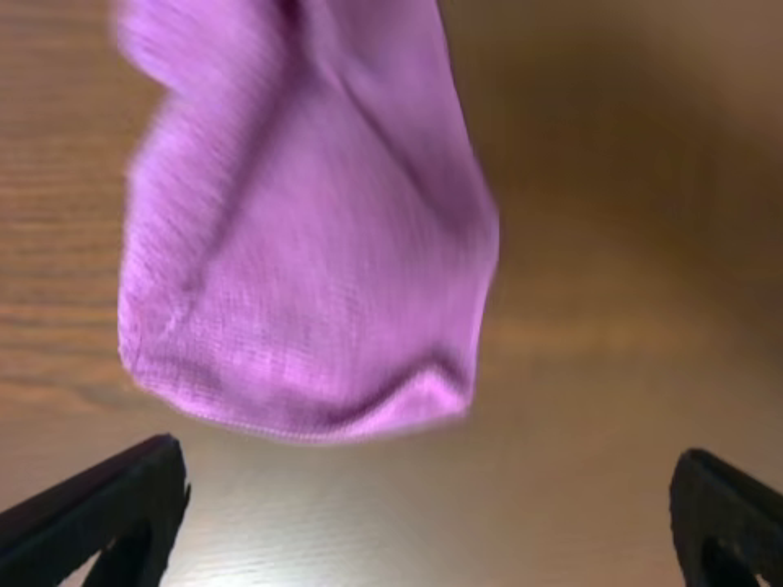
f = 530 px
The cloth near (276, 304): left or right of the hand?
left
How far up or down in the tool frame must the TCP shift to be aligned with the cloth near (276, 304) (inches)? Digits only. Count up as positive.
-1.3
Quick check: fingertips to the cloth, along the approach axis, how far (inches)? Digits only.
5.7
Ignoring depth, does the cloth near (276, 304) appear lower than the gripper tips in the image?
no
